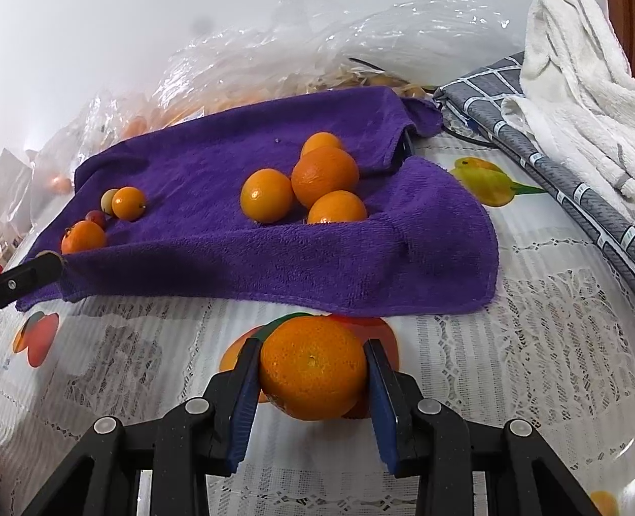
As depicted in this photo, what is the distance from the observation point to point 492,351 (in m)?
0.116

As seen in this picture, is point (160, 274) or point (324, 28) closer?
point (160, 274)

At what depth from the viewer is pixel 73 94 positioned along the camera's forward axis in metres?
0.389

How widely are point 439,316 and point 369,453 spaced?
0.225ft

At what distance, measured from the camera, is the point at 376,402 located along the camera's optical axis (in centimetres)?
8.6

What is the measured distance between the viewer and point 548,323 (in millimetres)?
116

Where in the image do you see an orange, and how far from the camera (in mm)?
(313, 366), 96 mm

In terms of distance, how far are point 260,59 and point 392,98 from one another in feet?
0.568

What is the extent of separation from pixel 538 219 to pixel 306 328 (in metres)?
0.162

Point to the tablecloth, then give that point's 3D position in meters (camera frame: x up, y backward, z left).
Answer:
(534,354), at (-0.042, -0.109, -0.096)

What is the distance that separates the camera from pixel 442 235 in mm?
126

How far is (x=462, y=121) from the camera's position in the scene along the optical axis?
260 mm

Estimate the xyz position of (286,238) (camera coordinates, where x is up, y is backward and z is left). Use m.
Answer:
(0.009, -0.139, 0.014)

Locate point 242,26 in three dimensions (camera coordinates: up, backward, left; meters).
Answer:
(0.312, -0.326, 0.099)

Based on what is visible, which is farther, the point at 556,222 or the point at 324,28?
the point at 324,28

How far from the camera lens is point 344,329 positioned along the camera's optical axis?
0.108 meters

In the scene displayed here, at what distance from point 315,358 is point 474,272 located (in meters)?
0.084

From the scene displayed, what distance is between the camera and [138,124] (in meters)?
0.342
